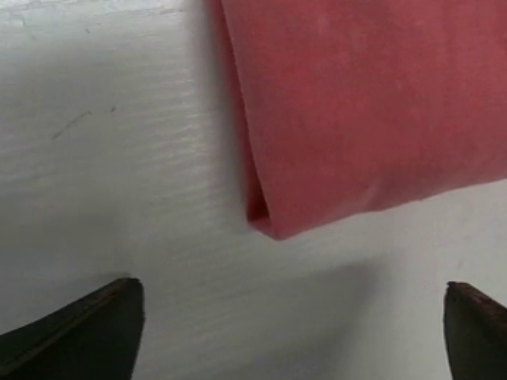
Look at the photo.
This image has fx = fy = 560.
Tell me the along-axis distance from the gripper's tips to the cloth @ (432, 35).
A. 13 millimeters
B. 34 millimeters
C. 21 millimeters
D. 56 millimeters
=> B. 34 millimeters
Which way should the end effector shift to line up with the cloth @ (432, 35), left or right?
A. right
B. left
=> A. right
